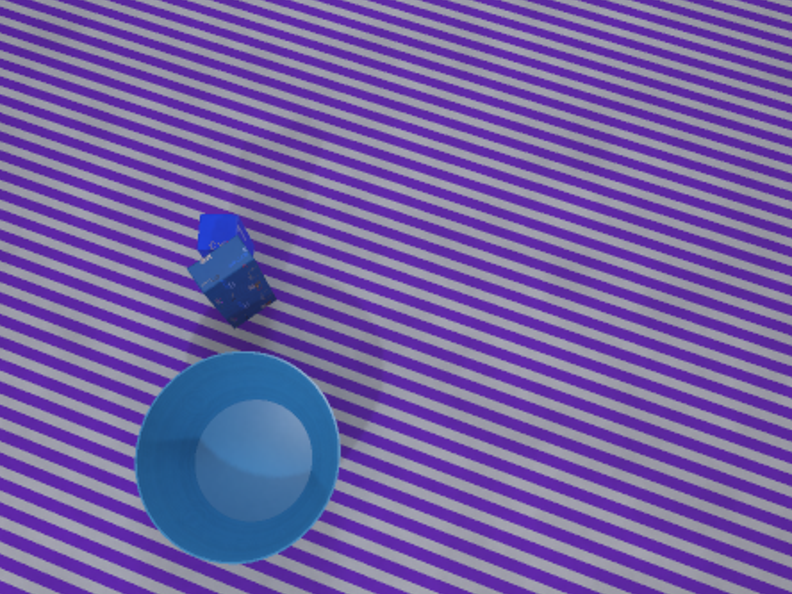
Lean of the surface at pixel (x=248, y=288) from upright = 0°
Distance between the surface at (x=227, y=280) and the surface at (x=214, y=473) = 164 millimeters
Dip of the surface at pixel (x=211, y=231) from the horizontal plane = 0°
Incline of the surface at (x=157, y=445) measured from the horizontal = 73°
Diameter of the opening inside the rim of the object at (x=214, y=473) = 140 millimeters
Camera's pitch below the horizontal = 76°
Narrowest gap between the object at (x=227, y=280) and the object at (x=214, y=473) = 34 millimeters
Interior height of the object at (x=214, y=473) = 69 millimeters
